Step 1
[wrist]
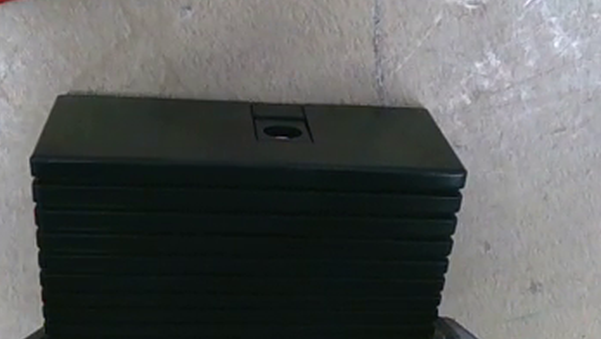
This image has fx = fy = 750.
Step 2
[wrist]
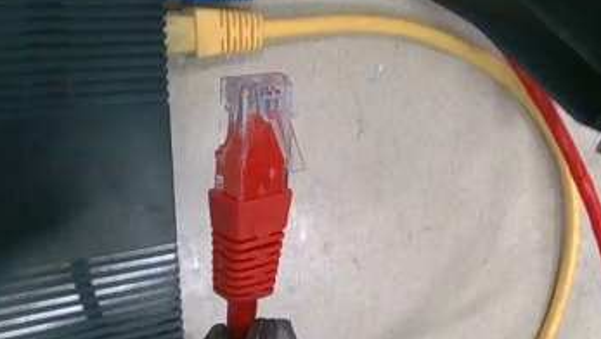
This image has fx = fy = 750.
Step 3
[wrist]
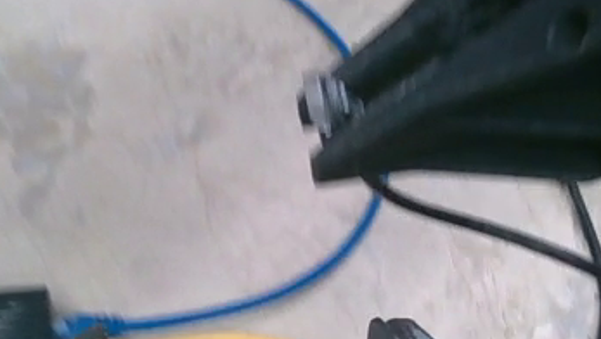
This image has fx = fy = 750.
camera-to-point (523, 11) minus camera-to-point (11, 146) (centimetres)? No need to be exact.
-25 cm.
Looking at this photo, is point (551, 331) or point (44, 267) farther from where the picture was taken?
Point (551, 331).
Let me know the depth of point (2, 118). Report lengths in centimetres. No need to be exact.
42 cm.
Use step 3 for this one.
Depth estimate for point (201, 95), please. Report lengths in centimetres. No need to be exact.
46 cm.
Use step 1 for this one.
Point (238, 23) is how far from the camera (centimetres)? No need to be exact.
13 cm.
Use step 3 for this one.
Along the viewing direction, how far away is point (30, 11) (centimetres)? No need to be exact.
45 cm.
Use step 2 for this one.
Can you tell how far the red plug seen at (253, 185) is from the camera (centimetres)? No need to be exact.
13 cm.
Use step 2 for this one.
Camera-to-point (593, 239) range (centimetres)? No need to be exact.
33 cm.
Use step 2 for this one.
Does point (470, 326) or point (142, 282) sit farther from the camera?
Point (470, 326).
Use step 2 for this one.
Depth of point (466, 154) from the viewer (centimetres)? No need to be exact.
28 cm.
